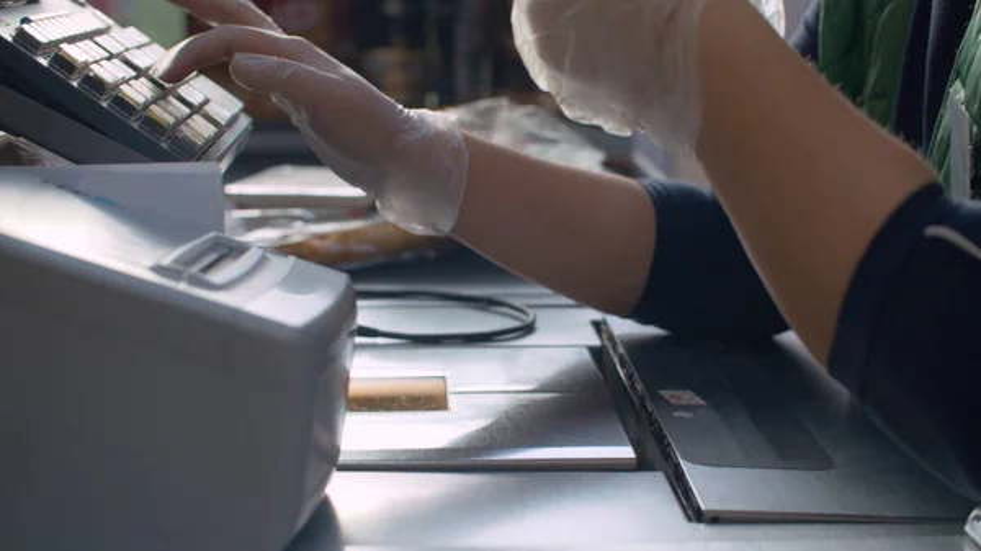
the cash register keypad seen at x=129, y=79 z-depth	1009 millimetres
